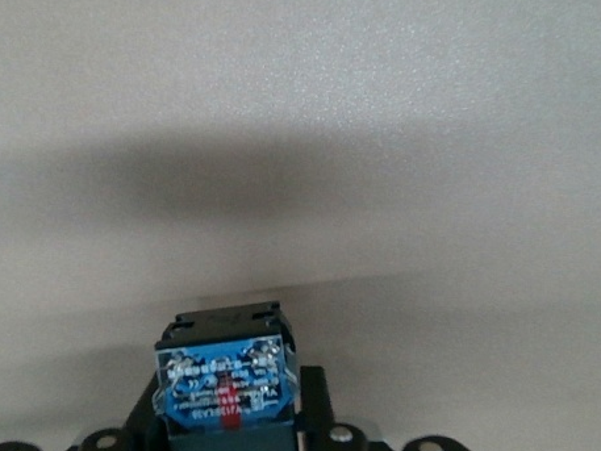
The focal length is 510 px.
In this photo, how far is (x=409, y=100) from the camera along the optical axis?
0.536ft

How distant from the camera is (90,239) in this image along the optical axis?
0.169 m

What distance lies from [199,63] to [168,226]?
54 millimetres

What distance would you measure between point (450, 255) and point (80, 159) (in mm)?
127

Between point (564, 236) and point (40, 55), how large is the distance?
18.2 centimetres

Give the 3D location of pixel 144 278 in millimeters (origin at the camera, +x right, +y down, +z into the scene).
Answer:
(-54, 18, 172)

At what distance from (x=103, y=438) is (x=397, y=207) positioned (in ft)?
0.358

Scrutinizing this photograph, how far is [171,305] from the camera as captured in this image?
0.174 metres

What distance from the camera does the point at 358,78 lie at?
16.2cm

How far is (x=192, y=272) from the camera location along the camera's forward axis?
6.78 inches

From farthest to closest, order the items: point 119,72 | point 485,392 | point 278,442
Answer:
point 485,392 → point 119,72 → point 278,442

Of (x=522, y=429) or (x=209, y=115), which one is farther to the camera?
(x=522, y=429)

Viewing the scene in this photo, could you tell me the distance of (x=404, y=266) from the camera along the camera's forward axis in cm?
17.3

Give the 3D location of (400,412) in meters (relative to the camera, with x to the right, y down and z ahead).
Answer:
(0.035, 0.066, 0.183)

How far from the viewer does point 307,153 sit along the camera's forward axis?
0.544ft

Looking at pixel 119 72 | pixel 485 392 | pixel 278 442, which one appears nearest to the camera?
pixel 278 442

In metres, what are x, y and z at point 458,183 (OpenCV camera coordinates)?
(0.051, -0.014, 0.168)

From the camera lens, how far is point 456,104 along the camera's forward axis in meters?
0.164

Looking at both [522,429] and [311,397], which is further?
[522,429]

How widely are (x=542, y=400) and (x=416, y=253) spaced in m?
0.070

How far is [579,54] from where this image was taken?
0.531 ft

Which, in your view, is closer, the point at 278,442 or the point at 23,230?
the point at 278,442

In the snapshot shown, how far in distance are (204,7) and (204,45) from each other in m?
0.012
